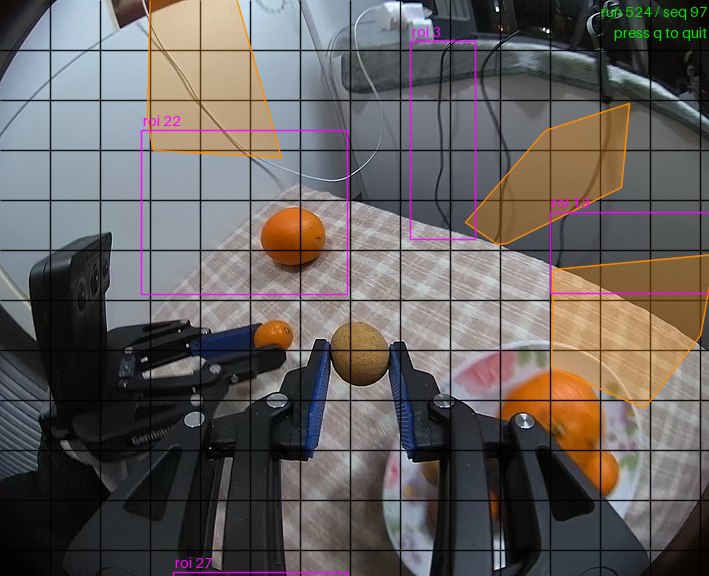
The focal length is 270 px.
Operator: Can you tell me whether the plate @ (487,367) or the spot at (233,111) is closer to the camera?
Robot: The plate @ (487,367).
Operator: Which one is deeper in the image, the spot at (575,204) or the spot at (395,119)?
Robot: The spot at (395,119).
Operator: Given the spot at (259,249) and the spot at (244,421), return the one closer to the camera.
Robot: The spot at (244,421).
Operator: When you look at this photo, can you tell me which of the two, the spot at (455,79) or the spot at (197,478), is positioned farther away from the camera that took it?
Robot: The spot at (455,79).
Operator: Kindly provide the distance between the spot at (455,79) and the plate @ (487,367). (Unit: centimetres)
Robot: 36.4 cm.
